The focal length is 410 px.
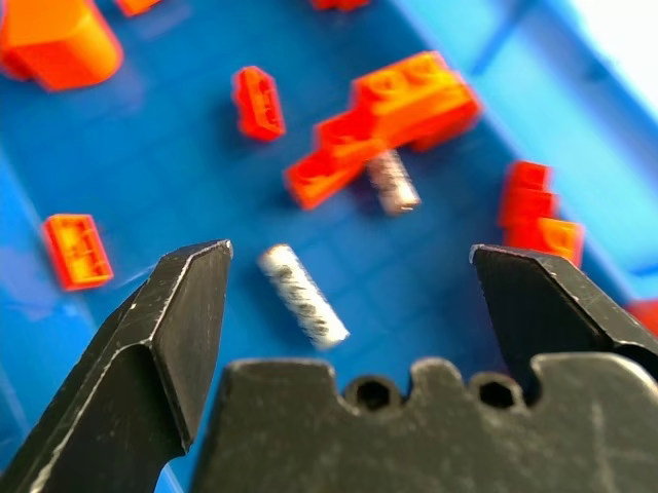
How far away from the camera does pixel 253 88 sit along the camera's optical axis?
18.2 centimetres

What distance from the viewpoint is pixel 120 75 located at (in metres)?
0.194

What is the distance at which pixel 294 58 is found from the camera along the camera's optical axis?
7.99 inches

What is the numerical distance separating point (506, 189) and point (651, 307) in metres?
0.072

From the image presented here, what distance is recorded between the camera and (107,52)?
0.608 ft

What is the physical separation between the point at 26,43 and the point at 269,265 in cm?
13.1

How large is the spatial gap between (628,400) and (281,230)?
144mm

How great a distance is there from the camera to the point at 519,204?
0.552 ft

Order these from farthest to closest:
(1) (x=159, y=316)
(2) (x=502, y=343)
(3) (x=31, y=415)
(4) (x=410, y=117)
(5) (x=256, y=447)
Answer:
1. (4) (x=410, y=117)
2. (3) (x=31, y=415)
3. (2) (x=502, y=343)
4. (1) (x=159, y=316)
5. (5) (x=256, y=447)

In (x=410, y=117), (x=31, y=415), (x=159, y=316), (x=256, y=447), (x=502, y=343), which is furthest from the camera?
(x=410, y=117)

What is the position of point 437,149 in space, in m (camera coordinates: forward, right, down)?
(0.191, 0.054, -0.046)

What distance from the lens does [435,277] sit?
0.584 feet

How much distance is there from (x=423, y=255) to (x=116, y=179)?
0.141 metres

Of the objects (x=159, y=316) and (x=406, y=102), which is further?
(x=406, y=102)

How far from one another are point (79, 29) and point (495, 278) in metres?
0.186

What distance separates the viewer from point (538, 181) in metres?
0.170

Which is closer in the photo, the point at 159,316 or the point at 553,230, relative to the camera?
the point at 159,316

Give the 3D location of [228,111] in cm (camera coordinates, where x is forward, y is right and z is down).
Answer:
(19.3, -4.5, -6.4)

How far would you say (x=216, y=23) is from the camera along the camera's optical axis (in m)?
0.206

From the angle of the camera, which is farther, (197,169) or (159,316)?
(197,169)

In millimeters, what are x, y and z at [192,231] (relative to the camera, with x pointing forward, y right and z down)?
(177, -57, -6)

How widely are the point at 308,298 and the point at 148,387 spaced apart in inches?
3.93

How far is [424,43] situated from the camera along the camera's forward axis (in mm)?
197
